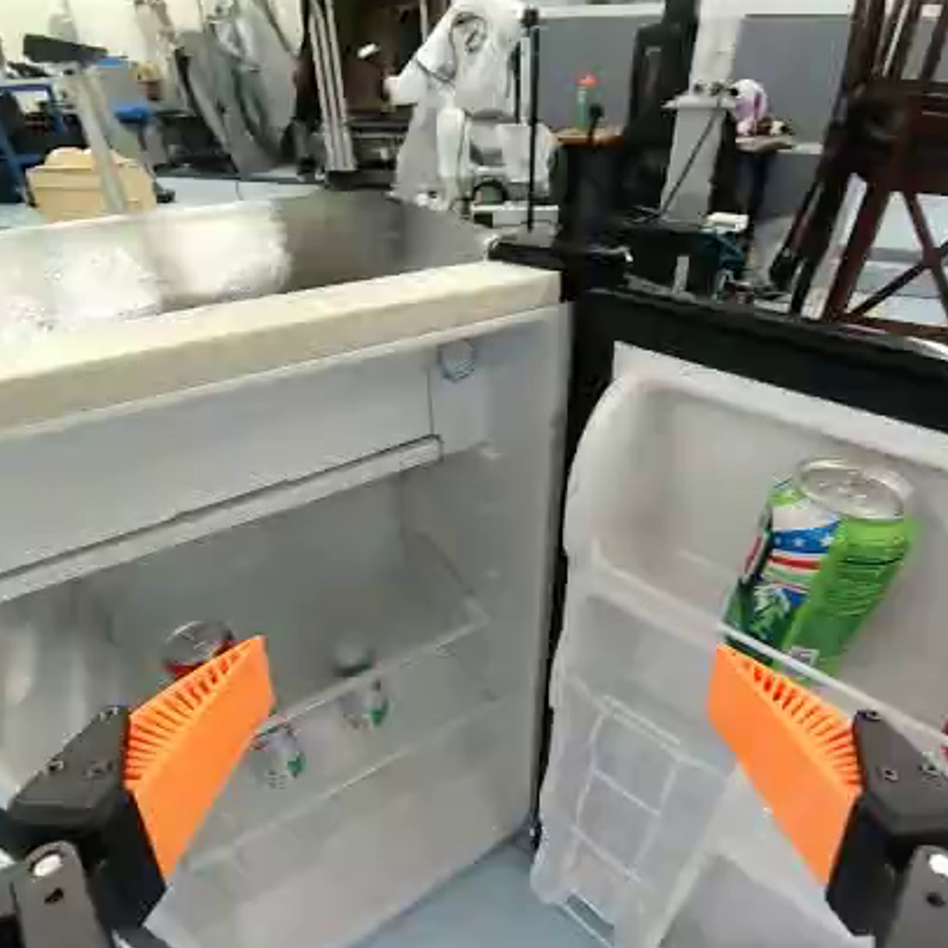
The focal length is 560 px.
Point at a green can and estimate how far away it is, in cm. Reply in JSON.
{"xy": [834, 538], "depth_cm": 25.3}
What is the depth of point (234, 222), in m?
0.433
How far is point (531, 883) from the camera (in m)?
0.692
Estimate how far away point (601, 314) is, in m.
0.343
